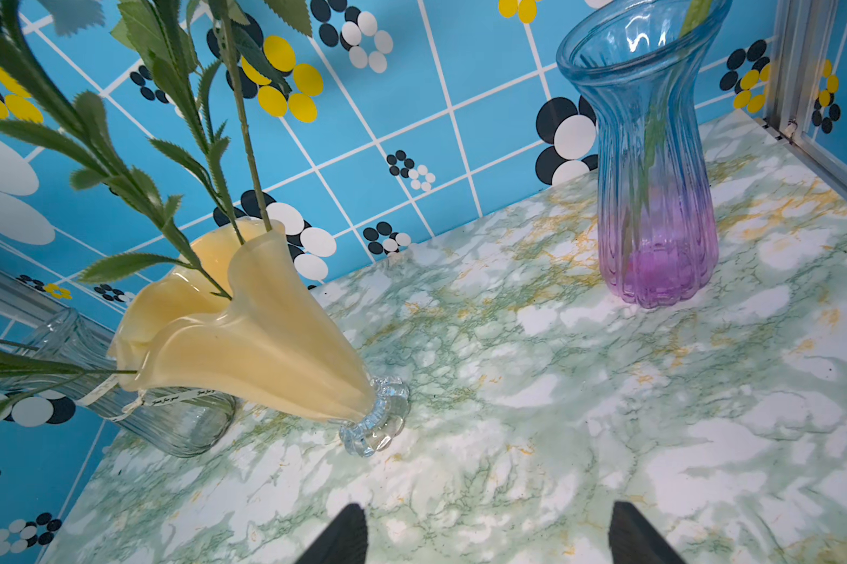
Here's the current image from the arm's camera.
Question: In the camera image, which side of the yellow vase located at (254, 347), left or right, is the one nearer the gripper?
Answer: right

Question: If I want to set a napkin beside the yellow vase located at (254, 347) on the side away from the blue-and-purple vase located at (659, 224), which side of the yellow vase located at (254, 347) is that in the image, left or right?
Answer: left

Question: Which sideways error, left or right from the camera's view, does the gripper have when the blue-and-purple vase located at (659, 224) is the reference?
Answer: left

